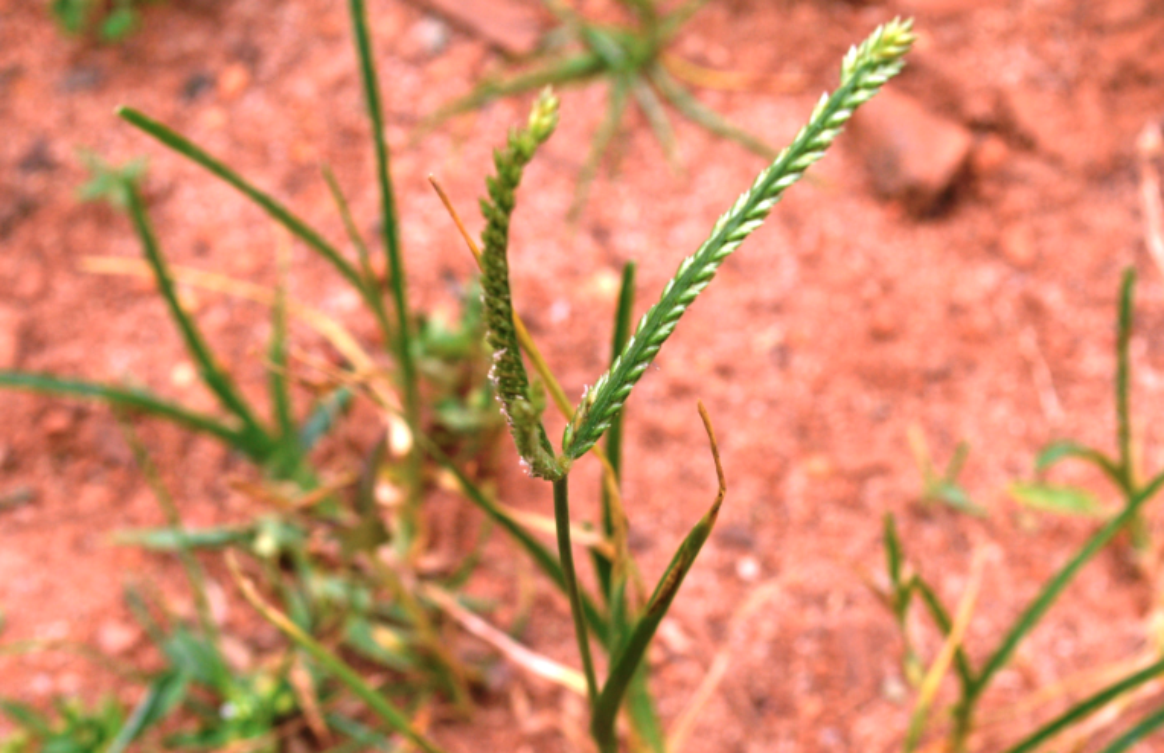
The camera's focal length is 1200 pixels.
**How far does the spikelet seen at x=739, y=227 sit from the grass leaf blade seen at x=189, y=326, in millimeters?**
My estimate is 134 mm.

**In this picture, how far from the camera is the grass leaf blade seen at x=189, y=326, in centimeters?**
21.1 cm or so.

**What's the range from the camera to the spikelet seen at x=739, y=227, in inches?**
That's 4.1 in.

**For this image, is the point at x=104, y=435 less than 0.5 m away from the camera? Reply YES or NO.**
YES

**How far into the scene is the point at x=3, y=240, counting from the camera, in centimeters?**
Roughly 28.4 cm from the viewpoint.

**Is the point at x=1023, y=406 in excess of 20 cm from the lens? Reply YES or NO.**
YES

